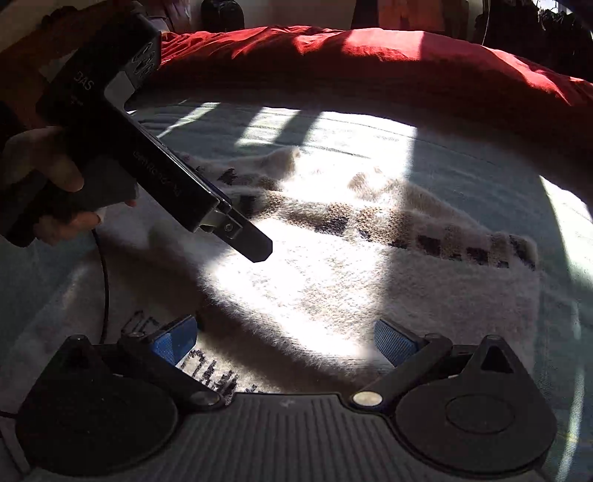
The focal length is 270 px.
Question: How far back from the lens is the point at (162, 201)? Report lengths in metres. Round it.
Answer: approx. 0.11 metres

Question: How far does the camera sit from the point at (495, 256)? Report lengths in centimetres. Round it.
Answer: approx. 19 centimetres

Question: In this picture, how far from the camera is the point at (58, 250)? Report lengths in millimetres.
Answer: approx. 321 millimetres

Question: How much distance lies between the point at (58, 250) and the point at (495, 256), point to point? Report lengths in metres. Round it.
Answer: approx. 0.55 metres

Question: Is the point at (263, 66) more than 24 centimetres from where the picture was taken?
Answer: yes

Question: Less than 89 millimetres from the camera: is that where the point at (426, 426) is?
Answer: yes

